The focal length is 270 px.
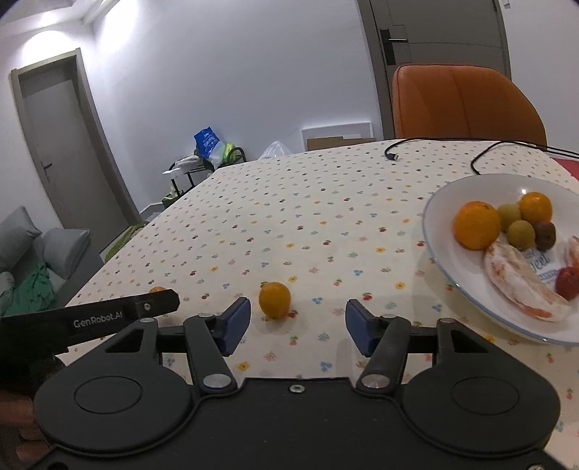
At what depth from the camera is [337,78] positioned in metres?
1.403

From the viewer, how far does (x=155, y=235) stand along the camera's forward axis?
369 millimetres

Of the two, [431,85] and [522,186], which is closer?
[522,186]

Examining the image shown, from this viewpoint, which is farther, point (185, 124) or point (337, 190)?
point (185, 124)

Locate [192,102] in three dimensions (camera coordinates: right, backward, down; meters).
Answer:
(-0.788, -1.733, -1.025)

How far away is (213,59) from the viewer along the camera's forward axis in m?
1.496

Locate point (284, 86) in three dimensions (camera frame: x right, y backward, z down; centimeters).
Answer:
(-8.4, -151.6, -96.7)

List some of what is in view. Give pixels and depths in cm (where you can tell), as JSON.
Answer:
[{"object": "orange chair", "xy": [467, 101], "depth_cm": 51.4}, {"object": "white bowl", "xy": [470, 190], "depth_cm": 21.6}, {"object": "black cable", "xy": [473, 163]}]

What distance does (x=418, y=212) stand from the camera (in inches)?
10.21

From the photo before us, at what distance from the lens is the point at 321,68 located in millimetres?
1391

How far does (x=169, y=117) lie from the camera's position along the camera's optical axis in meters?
1.856

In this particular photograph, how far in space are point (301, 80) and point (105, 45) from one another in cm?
199.0

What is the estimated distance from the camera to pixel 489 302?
0.144 metres

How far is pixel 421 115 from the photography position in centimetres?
48.5

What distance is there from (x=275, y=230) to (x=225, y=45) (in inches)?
69.39

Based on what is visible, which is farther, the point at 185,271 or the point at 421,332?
the point at 185,271

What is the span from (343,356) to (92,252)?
62.71 inches

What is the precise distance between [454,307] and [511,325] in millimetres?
61
